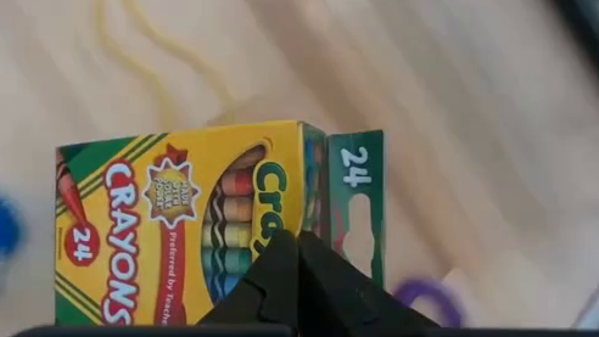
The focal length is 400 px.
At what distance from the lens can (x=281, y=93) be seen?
0.742ft

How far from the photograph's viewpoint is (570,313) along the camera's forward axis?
0.933ft

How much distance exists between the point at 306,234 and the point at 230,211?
0.079 feet

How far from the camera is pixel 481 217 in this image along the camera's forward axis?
0.888ft

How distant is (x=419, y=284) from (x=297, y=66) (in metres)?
0.147

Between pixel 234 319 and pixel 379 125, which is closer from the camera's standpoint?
pixel 234 319

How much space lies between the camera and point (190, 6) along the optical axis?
8.43 inches

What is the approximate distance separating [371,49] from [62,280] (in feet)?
0.725

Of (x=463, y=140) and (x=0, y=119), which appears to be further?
(x=463, y=140)

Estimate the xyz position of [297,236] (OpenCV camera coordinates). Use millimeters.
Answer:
(-1, 18, 101)

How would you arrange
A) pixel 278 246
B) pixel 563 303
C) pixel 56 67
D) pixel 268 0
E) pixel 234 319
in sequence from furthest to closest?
pixel 563 303, pixel 268 0, pixel 56 67, pixel 278 246, pixel 234 319

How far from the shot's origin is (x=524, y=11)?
1.130ft

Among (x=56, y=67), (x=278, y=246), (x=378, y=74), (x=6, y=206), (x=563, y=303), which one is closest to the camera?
(x=278, y=246)

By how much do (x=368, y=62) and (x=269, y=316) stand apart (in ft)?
0.736

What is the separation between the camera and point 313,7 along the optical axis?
25.1 centimetres

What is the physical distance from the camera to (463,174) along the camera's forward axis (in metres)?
0.273

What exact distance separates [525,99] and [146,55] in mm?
278

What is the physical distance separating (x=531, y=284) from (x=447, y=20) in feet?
0.637

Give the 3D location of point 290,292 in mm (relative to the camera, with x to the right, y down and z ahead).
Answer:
(-2, 22, 69)

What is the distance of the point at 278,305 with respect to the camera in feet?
0.210

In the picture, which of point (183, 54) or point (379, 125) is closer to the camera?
point (183, 54)

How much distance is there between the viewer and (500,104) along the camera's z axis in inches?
12.02

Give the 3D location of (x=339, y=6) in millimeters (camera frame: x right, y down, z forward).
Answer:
(25, -105, 260)
